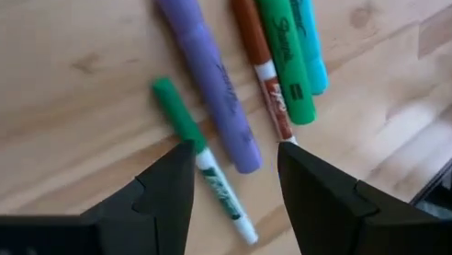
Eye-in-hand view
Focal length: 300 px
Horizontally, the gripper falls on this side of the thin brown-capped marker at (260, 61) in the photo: left
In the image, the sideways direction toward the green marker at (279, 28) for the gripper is right.
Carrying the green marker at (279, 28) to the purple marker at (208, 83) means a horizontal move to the left in the frame.
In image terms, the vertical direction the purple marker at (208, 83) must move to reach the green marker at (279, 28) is up.
